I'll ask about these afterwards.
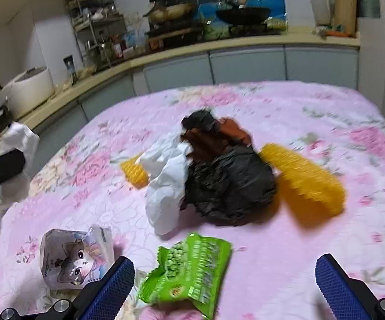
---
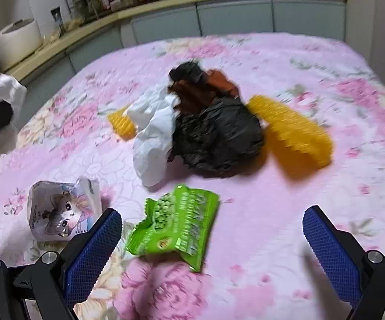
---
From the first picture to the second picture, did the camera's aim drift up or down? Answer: down
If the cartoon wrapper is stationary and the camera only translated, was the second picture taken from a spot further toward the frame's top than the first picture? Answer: no
